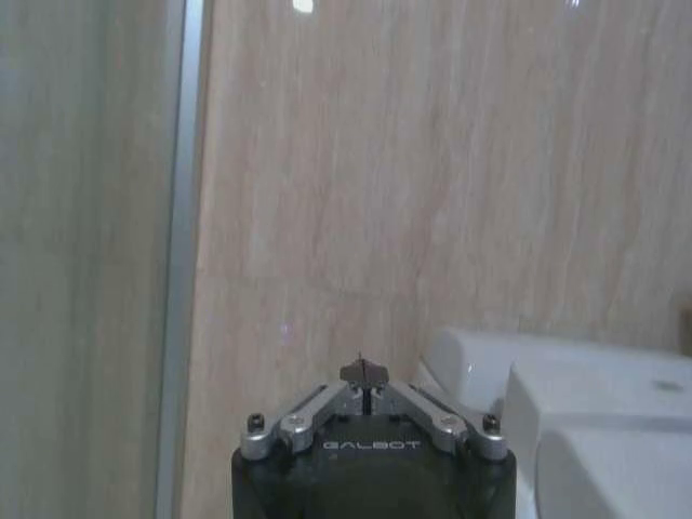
Operator: Does the gap between the lens and the spot at (x=355, y=457) exceed 80 mm? (Y/N)
Robot: Y
Operator: Ranking the spot at (x=134, y=475) and the spot at (x=44, y=105) by distance from the camera, which comes out farther?
Robot: spot at (x=134, y=475)
Operator: What's the spatial distance between the spot at (x=355, y=457) and the spot at (x=44, y=105)? Measure in mm. Just the number.
Robot: 557
Operator: distance from camera to the spot at (x=222, y=60)? Measure in mm. Just the number.
Robot: 528
Operator: Compute the depth of the spot at (x=138, y=160) in camera coordinates. Measure in mm. Just the number.
Robot: 481
Operator: How far away from the viewer does the spot at (x=464, y=211) sit? Measure in mm. Just the number.
Robot: 613
Operator: Range to the spot at (x=474, y=281)? Measure in mm. Just the number.
Robot: 628
